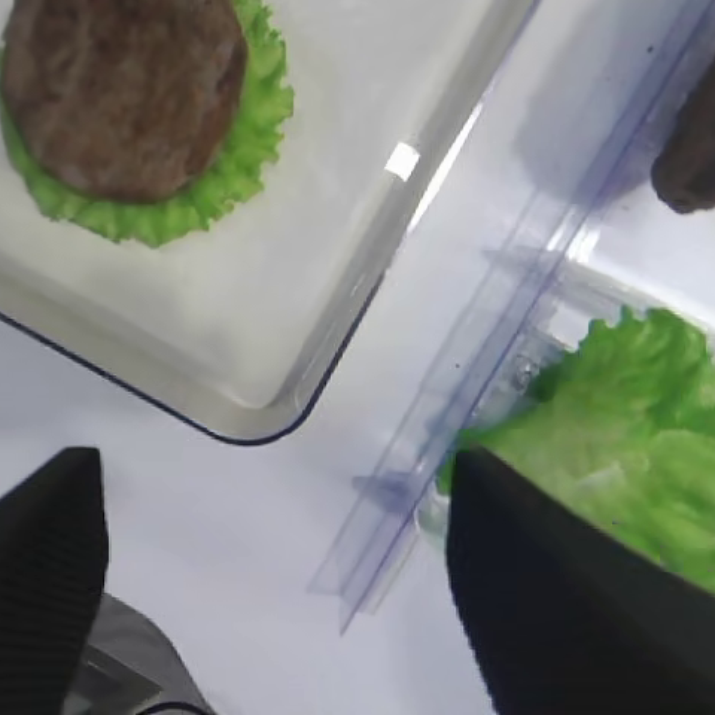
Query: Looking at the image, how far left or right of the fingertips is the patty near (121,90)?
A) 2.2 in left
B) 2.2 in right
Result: A
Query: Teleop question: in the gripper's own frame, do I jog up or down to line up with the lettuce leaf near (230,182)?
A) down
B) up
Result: B
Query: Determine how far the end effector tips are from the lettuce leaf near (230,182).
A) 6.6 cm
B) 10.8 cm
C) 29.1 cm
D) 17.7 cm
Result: D
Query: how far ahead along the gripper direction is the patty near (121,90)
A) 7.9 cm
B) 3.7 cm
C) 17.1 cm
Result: C
